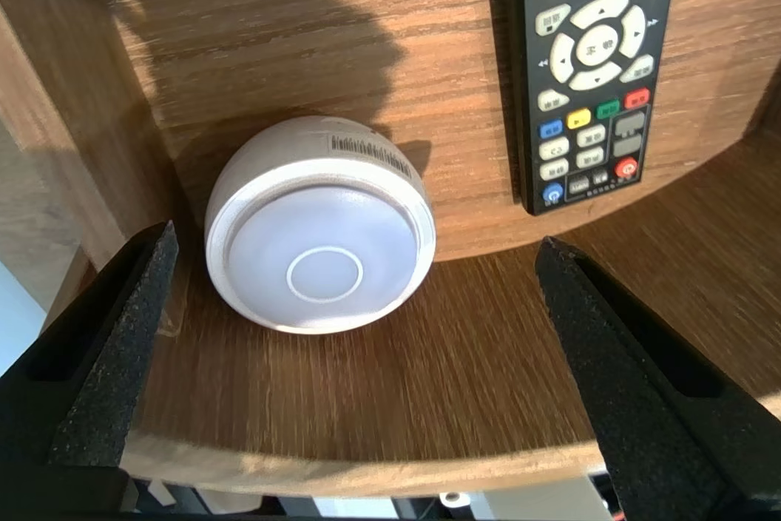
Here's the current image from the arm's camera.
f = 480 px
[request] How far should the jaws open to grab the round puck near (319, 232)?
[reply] The round puck near (319, 232): about 7.6cm.
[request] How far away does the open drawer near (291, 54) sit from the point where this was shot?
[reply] Roughly 17.4cm from the viewpoint.
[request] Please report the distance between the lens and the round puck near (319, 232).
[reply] The camera is 15.3cm from the round puck near (319, 232).
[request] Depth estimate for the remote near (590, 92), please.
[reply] Roughly 17.3cm.
